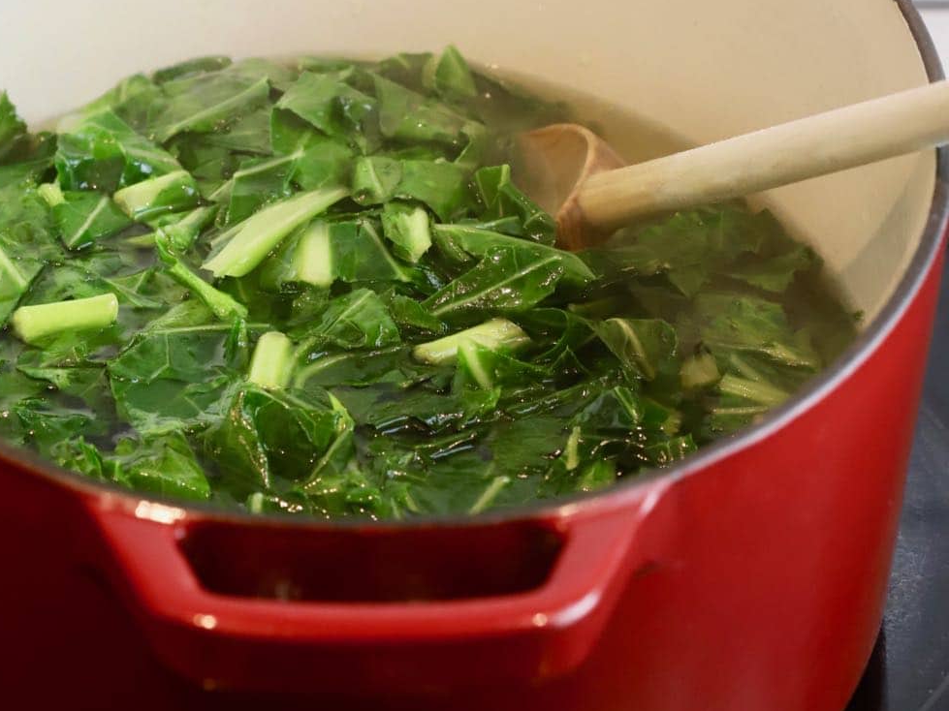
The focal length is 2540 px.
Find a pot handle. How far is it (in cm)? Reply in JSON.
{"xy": [379, 626], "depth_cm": 49.4}
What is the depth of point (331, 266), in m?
0.737
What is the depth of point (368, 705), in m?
0.512
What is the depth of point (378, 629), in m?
0.494
